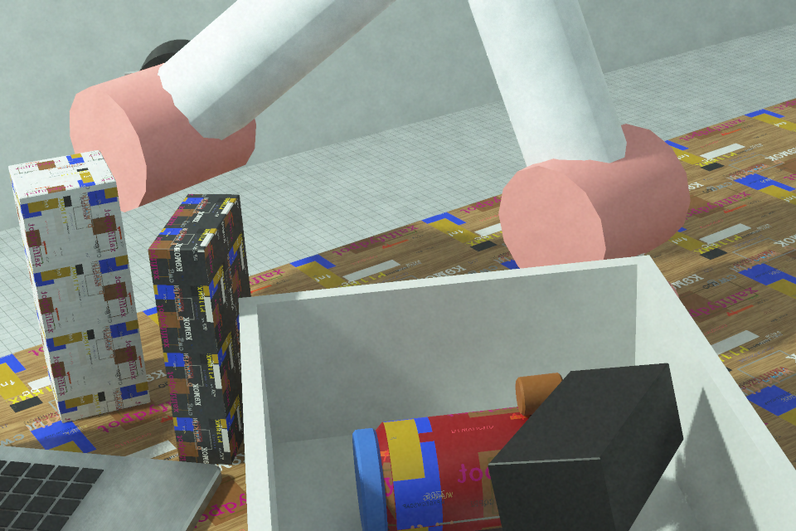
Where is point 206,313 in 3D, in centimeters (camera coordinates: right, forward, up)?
(-13.2, 94.6, -3.3)

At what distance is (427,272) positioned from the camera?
126.8 cm

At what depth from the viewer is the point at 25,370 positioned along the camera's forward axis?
114.4 cm

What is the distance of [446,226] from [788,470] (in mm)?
647

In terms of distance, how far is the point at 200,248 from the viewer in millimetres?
926

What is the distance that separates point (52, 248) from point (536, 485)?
1.443 ft

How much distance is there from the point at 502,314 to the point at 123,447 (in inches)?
11.86

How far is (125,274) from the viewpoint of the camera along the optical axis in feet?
3.394

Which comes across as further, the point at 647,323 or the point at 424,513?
the point at 647,323

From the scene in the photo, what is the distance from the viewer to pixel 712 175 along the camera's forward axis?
1437 millimetres

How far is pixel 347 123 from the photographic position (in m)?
3.751

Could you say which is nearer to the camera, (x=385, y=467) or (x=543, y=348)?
(x=385, y=467)

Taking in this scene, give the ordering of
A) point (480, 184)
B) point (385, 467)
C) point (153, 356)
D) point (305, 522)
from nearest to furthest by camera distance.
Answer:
point (385, 467), point (305, 522), point (153, 356), point (480, 184)

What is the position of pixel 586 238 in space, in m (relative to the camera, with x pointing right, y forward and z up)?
(0.144, 1.044, 0.021)

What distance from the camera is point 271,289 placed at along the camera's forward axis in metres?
1.253

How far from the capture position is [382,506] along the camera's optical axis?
0.866 meters

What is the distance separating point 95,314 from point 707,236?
1.935 feet

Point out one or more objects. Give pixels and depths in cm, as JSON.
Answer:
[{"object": "cylinder", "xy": [535, 391], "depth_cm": 87.7}]
